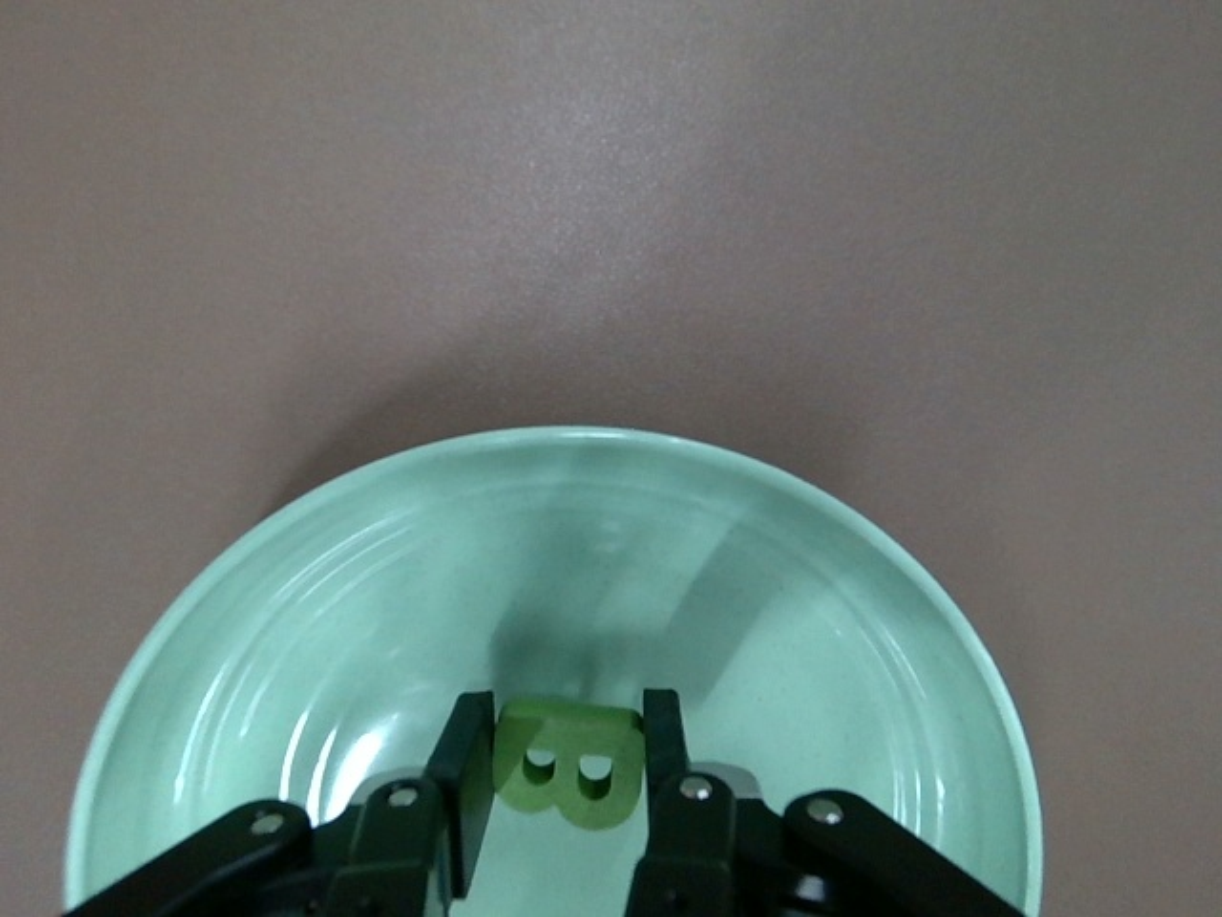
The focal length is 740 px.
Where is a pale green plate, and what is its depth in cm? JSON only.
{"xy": [583, 564], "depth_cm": 16.2}
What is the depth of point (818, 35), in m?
0.15
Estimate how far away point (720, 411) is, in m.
0.16
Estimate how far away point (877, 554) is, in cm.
14.2
